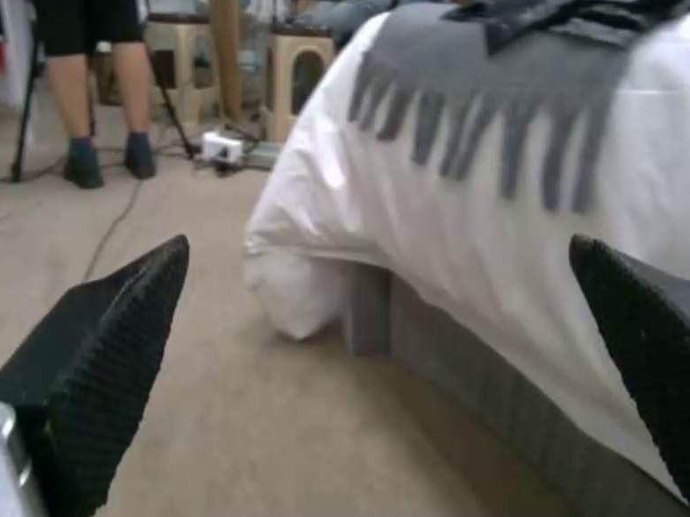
Would you say the white-covered bed seen at 464,217 is behind pixel 573,134, depth-wise, from the camera's view? (Y/N) Answer: Y.
Would you say pixel 275,436 is behind pixel 253,182, depth-wise, from the camera's view? (Y/N) Answer: N.
Would you say pixel 77,102 is behind pixel 604,424, depth-wise, from the camera's view? (Y/N) Answer: Y.
What is the distance between the camera and pixel 453,30? Answer in a sentence. Answer: The depth is 0.602 m.
What is the depth value of pixel 445,139? Tell me briefly. Answer: Roughly 0.598 m from the viewpoint.
